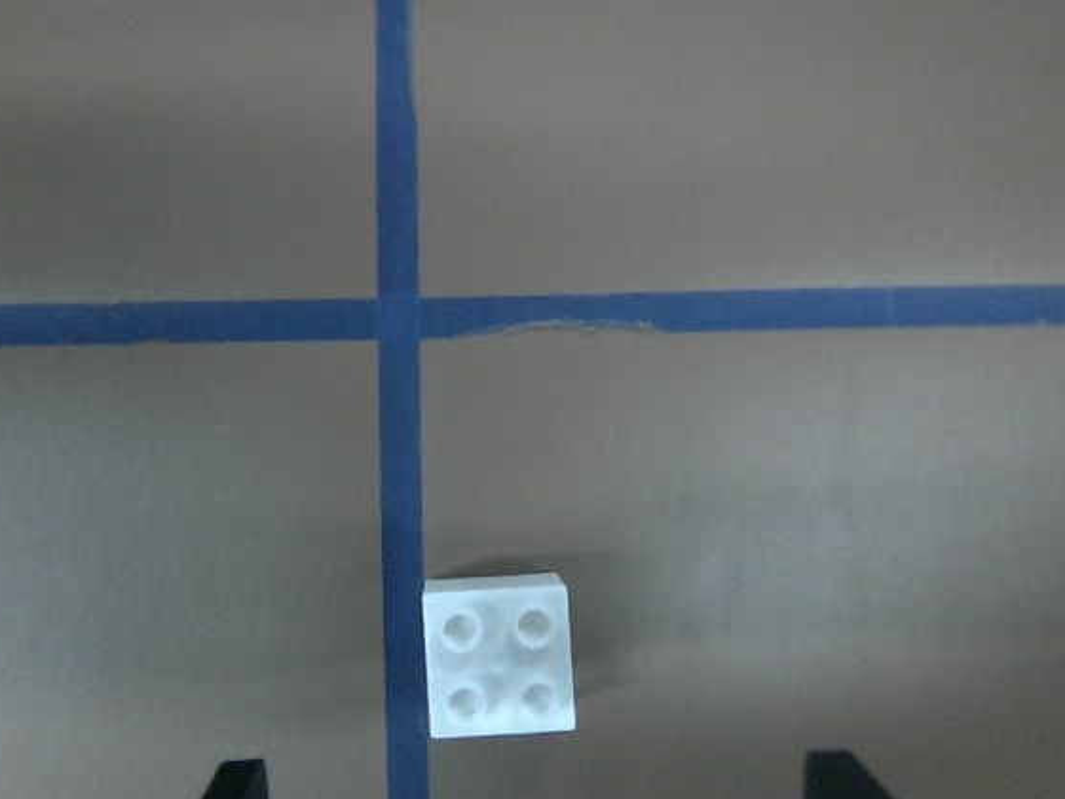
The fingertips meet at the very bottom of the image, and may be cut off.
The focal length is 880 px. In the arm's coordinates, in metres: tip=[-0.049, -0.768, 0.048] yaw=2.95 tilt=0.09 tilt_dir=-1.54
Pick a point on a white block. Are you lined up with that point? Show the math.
White block: pixel (498, 634)
Going straight down, the gripper lands at: (522, 716)
Offset right in the picture ~ -0.005 m
Offset up in the picture ~ 0.018 m
Picture right, in the arm's axes = (cos(yaw), sin(yaw)) = (cos(2.95), sin(2.95)) = (-0.982, 0.190)
Picture up, in the arm's axes = (-sin(yaw), cos(yaw)) = (-0.190, -0.982)
Move = offset right * picture right + offset up * picture up = -0.005 * (-0.982, 0.190) + 0.018 * (-0.190, -0.982) = (0.001, -0.019) m
Target = tip + move = (-0.049, -0.768) + (0.001, -0.019) = (-0.048, -0.787) m
Length of the move = sqrt(0.001**2 + (-0.019)**2) = 0.019 m
Lined up (within 0.02 m)? 0.019 < 0.02, so yes
